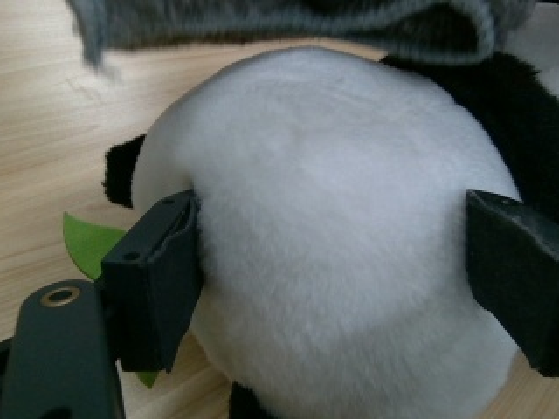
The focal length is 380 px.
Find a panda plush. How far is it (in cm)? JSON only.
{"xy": [329, 145], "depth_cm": 8.5}
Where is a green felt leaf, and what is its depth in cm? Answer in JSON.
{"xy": [89, 240], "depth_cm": 17.9}
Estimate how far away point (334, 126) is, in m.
0.091
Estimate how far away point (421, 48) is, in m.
0.114
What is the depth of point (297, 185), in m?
0.081
